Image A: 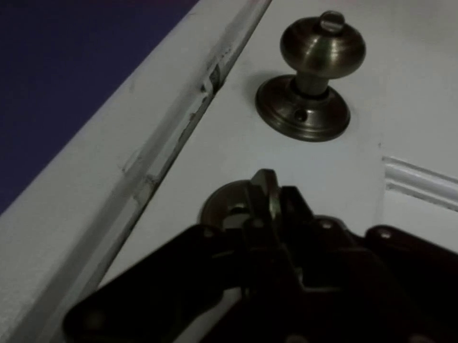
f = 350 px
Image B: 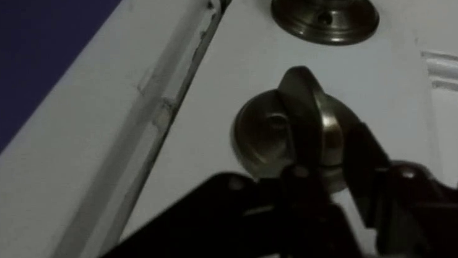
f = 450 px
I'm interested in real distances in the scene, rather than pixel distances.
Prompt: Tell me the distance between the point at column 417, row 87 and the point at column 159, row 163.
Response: 145 millimeters.

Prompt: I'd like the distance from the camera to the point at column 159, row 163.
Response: 198 millimeters.

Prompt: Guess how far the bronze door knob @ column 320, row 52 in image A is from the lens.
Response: 209 millimeters.

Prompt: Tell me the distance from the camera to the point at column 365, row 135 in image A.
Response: 253 millimeters.

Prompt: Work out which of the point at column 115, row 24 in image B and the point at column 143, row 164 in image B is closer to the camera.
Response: The point at column 143, row 164 in image B.

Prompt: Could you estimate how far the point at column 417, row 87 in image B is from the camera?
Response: 244 millimeters.

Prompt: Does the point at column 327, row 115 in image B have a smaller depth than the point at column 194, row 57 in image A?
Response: Yep.

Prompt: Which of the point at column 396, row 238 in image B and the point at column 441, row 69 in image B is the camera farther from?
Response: The point at column 441, row 69 in image B.

